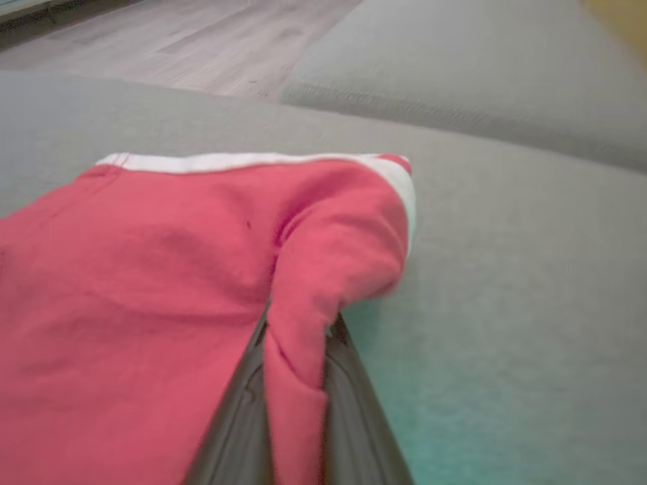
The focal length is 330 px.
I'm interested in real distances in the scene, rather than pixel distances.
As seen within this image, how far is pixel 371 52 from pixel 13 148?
0.43m

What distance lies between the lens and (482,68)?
453 mm

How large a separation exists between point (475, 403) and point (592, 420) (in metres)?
0.04

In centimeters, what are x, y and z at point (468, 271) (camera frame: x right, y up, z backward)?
(7.0, -1.4, -16.7)

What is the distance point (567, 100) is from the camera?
0.42 m

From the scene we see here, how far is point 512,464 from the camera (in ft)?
0.36

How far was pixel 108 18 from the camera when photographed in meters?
1.88

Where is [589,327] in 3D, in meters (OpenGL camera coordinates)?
(0.118, -0.038, -0.151)

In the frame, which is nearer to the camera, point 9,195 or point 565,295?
point 565,295

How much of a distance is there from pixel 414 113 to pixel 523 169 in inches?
8.34

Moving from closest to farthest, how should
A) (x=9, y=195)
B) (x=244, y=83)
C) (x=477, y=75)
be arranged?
(x=9, y=195)
(x=477, y=75)
(x=244, y=83)

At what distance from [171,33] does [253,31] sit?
0.41 metres

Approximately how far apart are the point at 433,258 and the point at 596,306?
76mm

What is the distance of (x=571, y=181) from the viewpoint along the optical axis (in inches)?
9.61

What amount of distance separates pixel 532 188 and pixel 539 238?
0.06 metres

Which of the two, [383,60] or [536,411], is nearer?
[536,411]

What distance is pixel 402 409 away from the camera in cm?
11.9

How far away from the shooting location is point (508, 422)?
0.12 metres

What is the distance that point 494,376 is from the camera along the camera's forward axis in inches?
5.13

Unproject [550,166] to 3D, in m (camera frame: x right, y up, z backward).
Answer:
(0.166, 0.056, -0.258)

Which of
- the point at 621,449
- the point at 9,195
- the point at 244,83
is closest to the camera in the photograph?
the point at 621,449

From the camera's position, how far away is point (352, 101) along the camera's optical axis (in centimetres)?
44.3

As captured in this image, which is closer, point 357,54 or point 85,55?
point 357,54
